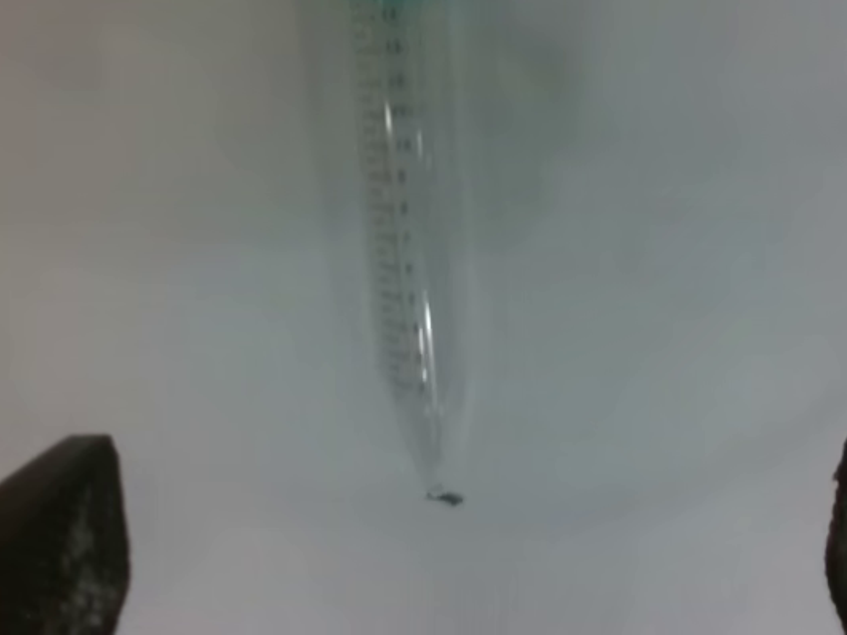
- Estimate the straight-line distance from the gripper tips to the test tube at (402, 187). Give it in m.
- 0.096 meters
